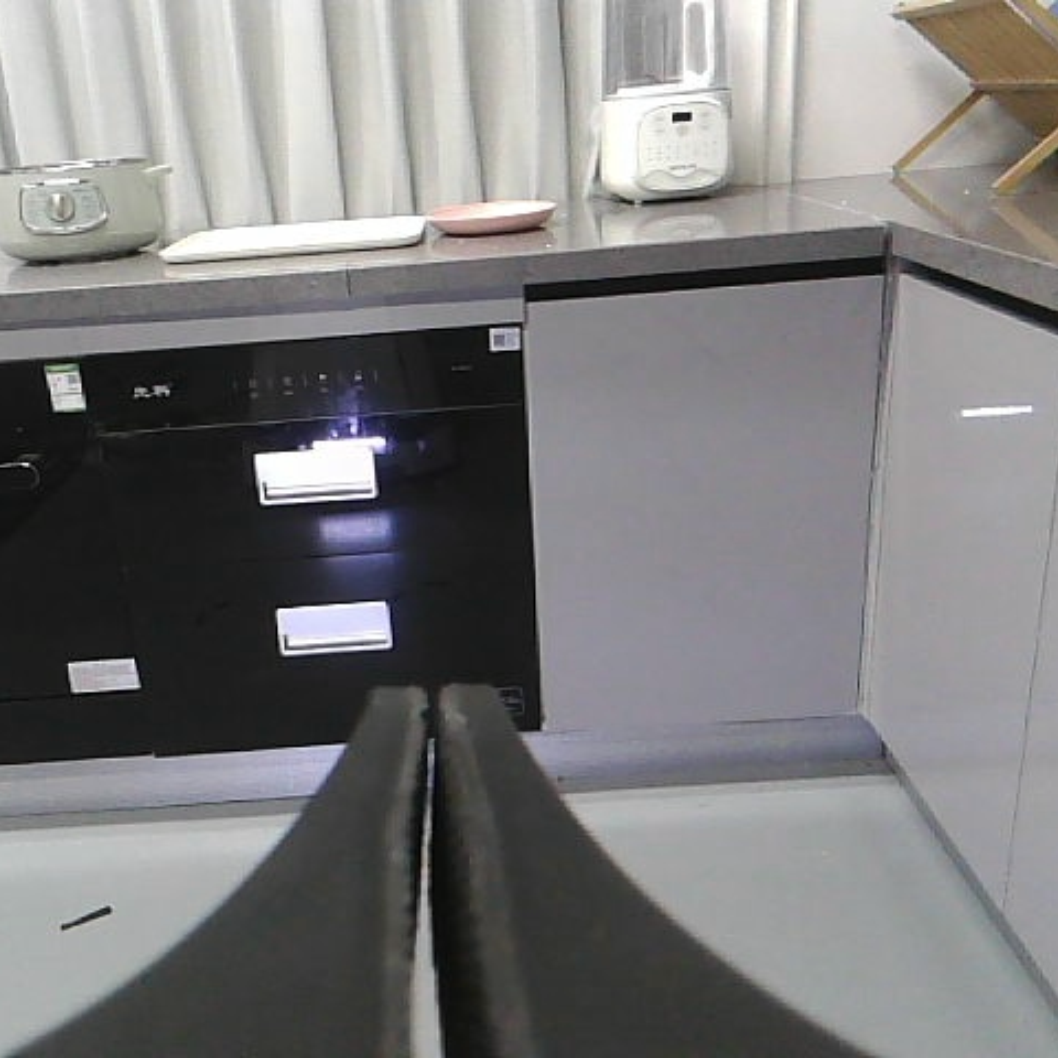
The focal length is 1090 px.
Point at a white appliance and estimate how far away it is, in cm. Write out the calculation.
Pixel: (666, 144)
Edge pixels: (602, 101), (730, 101)
Apparent span = 730 - 602 = 128 px
Real span ≈ 20.1 cm
Distance from the camera = focal length · real span / apparent span = 1090 · 20.1 / 128 = 171.2 cm
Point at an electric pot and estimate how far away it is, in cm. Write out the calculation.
Pixel: (93, 208)
Edge pixels: (67, 163), (73, 259)
Apparent span = √((73 - 67)² + (259 - 163)²) = 96 px
Real span ≈ 13.6 cm
Distance from the camera = focal length · real span / apparent span = 1090 · 13.6 / 96 = 154.4 cm
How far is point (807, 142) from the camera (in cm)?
194.2
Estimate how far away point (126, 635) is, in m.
1.605
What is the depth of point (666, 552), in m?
1.547
